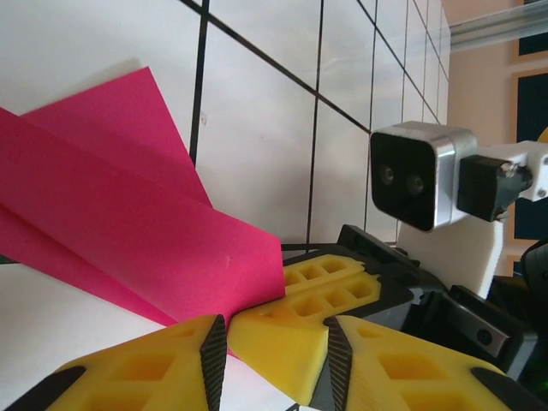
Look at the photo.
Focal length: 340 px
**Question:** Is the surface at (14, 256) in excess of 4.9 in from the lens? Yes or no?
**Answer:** no

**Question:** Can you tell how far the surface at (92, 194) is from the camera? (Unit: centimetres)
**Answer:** 10 cm

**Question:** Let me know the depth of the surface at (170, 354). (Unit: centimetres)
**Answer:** 7 cm

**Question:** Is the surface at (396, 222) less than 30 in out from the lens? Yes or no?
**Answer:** yes

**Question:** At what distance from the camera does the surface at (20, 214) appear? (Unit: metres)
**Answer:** 0.09 m

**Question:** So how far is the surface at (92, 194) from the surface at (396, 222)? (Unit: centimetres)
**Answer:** 34 cm

